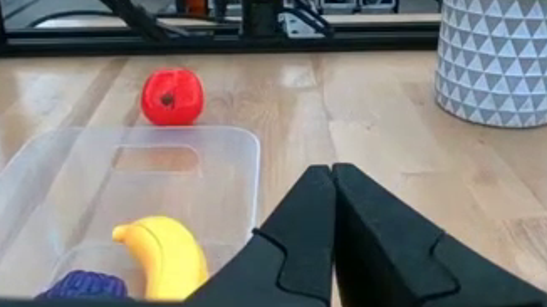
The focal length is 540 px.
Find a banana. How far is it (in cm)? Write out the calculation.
Location: (156, 239)
Edges: (143, 267), (194, 238)
Span in the image = √((194 - 143)² + (267 - 238)²) = 59 px
Real span ≈ 3.1 cm
Depth = focal length × real span / span in the image = 540 × 3.1 / 59 = 28.4 cm
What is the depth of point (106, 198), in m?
0.41
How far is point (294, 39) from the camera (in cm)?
71.4
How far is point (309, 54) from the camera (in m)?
0.71
